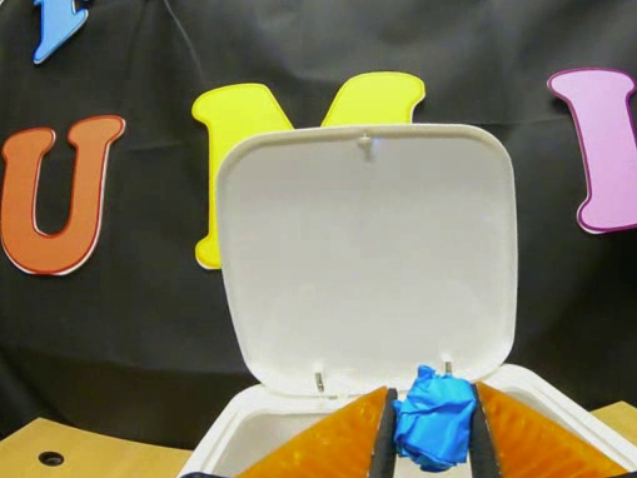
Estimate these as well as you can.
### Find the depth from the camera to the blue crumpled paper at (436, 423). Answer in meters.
0.112m

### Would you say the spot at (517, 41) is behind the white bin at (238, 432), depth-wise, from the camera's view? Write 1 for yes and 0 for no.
1

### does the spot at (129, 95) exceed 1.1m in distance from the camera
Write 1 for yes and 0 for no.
0

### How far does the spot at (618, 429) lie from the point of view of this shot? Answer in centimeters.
39.4cm

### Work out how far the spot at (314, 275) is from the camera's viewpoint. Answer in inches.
9.5in

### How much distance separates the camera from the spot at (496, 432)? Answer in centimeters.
9.5cm

